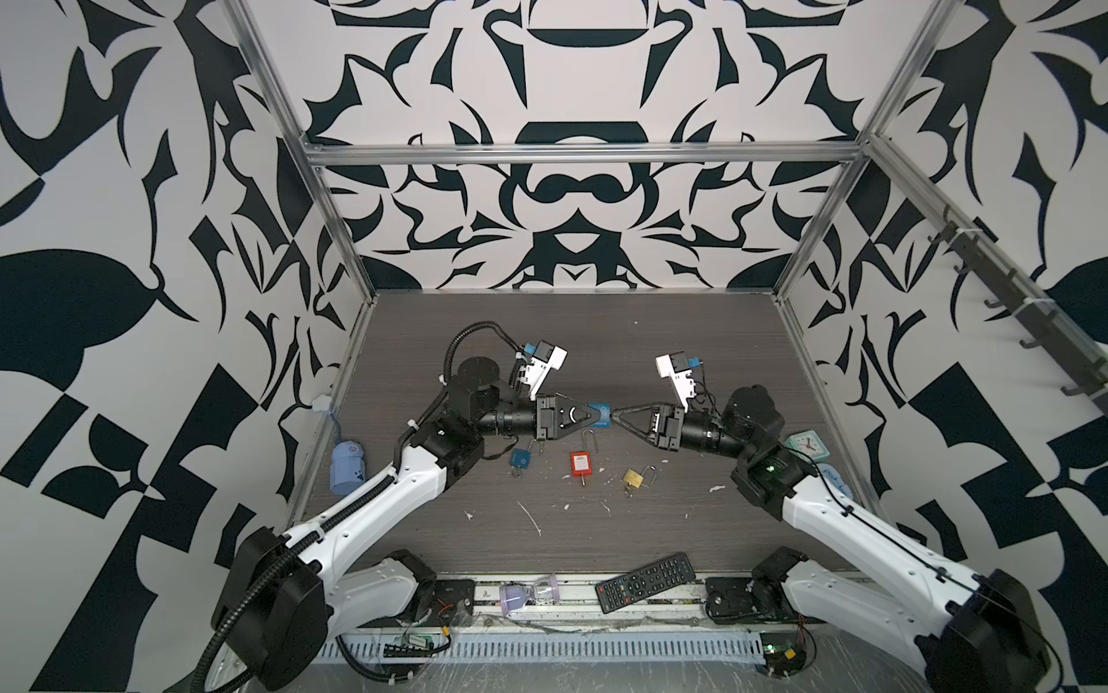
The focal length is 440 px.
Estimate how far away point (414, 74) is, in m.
0.84
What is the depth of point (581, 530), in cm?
84.1
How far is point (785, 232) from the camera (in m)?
1.16
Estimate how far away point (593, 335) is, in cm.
127.1
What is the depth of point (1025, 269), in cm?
63.1
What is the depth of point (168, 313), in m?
0.64
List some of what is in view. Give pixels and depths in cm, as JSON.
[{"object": "brass padlock", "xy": [635, 479], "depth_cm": 89.9}, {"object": "red safety padlock", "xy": [581, 463], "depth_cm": 89.8}, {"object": "white slotted cable duct", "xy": [434, 647], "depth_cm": 71.6}, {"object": "black remote control", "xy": [614, 594], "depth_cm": 75.6}, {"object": "teal alarm clock", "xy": [809, 443], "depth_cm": 93.0}, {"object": "clear safety glasses", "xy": [545, 591], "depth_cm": 75.9}]
